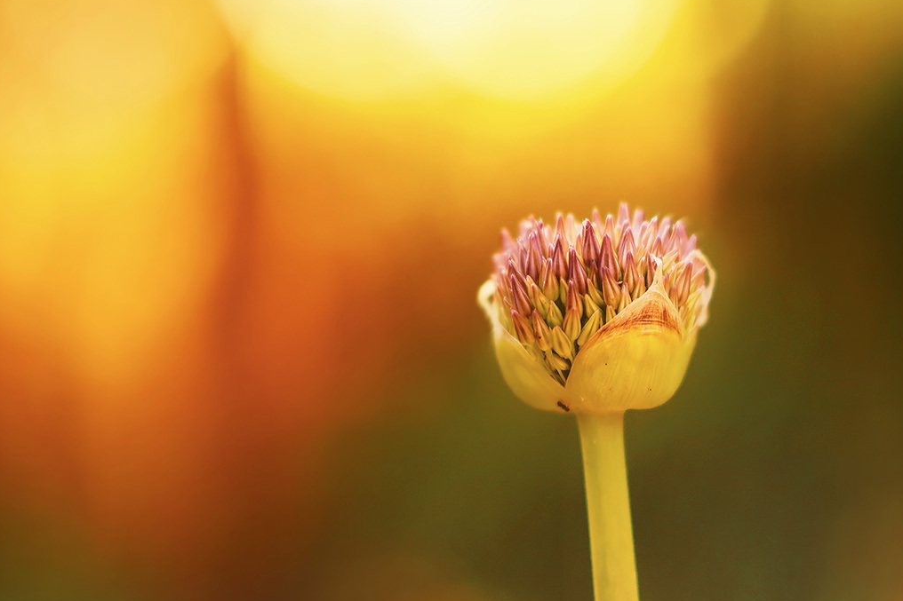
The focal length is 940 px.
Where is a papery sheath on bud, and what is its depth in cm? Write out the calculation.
Pixel: (596, 311)
Endpoints: (491, 338), (713, 280)
Apparent span = sqrt((713 - 491)^2 + (338 - 280)^2) = 229 px
Physical span: about 3.8 cm
Distance from the camera = focal length * physical span / apparent span = 940 * 3.8 / 229 = 15.6 cm
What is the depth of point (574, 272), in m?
0.155
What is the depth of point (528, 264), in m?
0.158
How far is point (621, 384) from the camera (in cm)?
15.3
